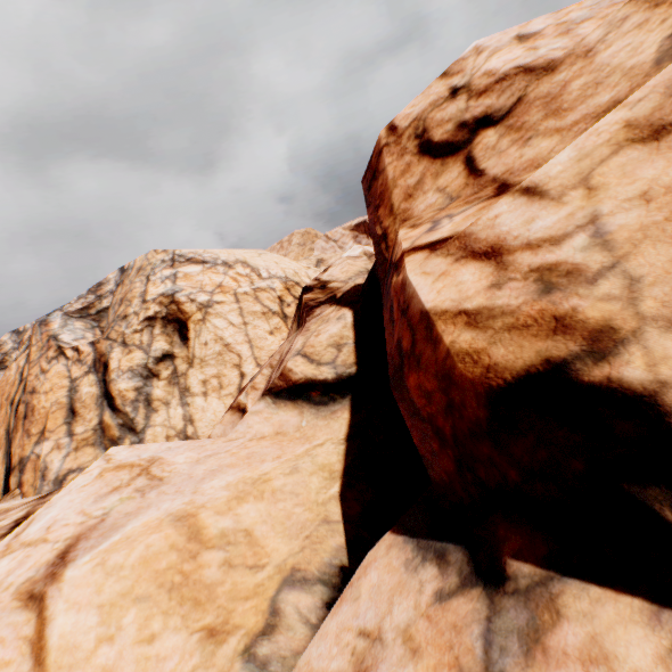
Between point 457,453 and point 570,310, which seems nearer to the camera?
point 570,310

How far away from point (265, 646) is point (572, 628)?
9.33 ft

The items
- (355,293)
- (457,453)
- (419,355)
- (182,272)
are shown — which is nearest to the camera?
(457,453)

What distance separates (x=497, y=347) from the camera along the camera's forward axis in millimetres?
2235

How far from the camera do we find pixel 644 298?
1.89 metres

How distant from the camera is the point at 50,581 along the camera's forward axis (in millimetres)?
3717

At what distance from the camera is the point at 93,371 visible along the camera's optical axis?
16.1 m

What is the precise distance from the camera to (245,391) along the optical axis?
931cm

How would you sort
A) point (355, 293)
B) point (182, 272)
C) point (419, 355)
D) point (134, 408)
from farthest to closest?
point (182, 272) → point (134, 408) → point (355, 293) → point (419, 355)

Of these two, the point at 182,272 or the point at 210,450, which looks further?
the point at 182,272

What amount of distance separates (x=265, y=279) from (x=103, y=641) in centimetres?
1596

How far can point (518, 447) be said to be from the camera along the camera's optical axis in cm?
216

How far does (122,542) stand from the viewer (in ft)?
13.3

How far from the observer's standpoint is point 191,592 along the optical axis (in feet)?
12.1

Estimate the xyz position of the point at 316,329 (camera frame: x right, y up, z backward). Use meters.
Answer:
(-0.37, 0.12, -6.85)

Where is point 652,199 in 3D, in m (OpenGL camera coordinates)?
(1.83, 0.79, -2.07)

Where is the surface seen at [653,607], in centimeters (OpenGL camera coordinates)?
(146, -125, -163)

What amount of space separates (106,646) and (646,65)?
717cm

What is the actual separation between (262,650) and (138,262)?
2101 cm

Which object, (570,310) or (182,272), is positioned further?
(182,272)

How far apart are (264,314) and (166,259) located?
21.3 feet

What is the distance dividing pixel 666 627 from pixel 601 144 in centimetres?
285

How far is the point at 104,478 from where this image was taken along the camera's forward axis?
17.5 ft
